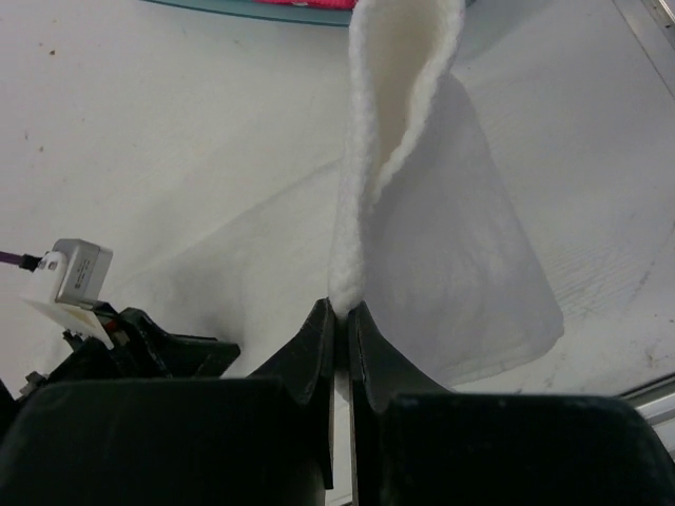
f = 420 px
The actual distance between point (63,39) and the white towel at pixel (406,84) is close to four hundred sixty millimetres.
The actual distance between point (509,313) and point (286,99) is close to two hundred sixty-eight millimetres.
Measured point to point, point (77,157) and point (656,451) are five hundred fifty millimetres apart.
Between point (63,39) and the white towel at pixel (406,84), the more distant from the lens is point (63,39).
In the depth comparison of point (656,451) and point (242,121), the closer one is point (656,451).
